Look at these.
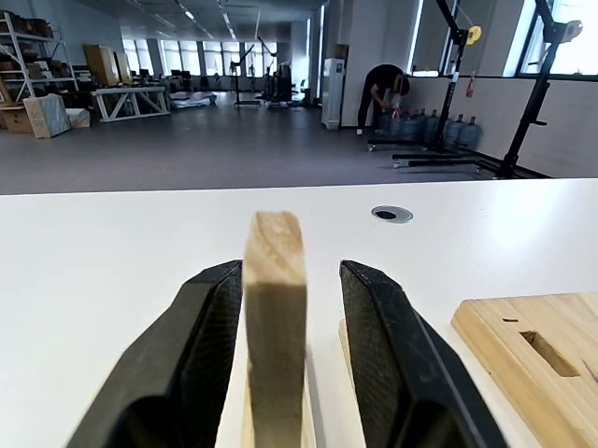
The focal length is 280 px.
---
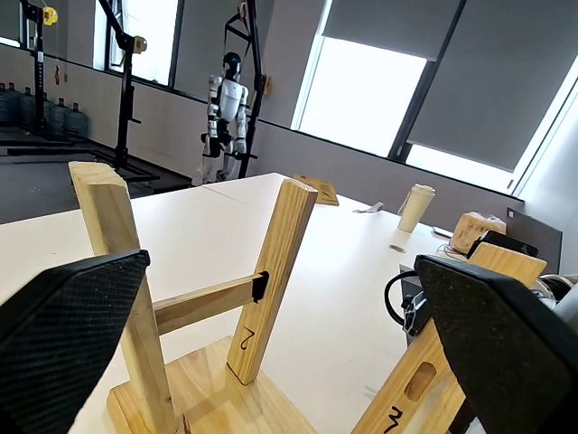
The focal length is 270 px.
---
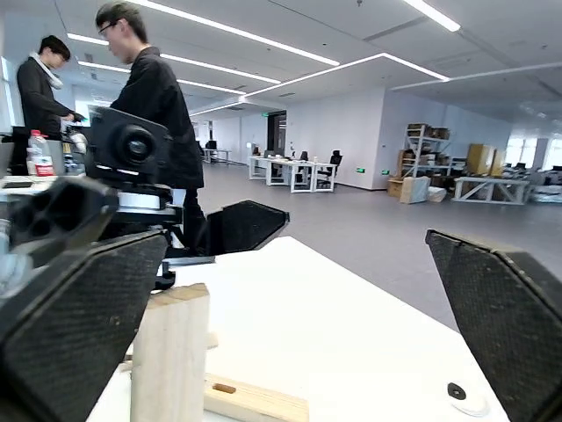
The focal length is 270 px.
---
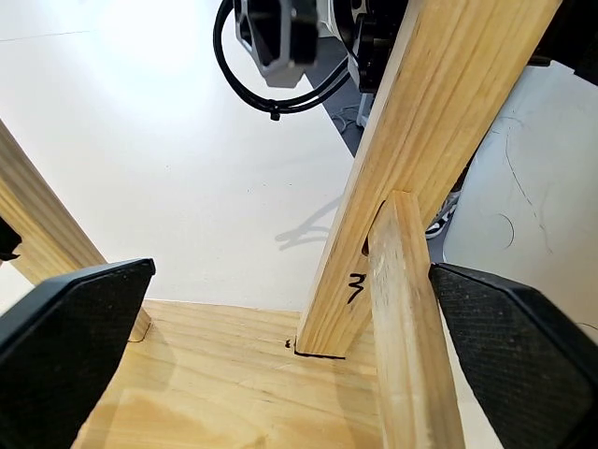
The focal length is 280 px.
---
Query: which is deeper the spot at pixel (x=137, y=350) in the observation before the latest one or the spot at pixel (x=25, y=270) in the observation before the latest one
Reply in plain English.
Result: Looks like the spot at pixel (x=137, y=350) in the observation before the latest one.
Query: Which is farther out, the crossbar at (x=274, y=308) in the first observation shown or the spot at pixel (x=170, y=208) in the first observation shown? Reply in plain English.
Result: The spot at pixel (x=170, y=208) in the first observation shown is the more distant one.
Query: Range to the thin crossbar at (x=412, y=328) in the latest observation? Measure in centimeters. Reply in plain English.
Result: It's 8.2 cm away.
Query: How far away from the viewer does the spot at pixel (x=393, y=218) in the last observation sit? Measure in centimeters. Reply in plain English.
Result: Looks like 9.9 cm.
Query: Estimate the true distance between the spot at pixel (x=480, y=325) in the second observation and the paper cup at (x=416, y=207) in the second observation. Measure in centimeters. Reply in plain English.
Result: I'd say 106.6 cm.
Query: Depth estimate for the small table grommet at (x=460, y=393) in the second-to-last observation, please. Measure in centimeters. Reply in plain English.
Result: Maybe 35.8 cm.
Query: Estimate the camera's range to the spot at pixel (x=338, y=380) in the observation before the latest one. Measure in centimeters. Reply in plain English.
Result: Around 37.4 cm.
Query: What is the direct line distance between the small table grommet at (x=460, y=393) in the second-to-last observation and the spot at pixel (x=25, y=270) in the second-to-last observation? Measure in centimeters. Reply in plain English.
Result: It's about 46.9 cm.
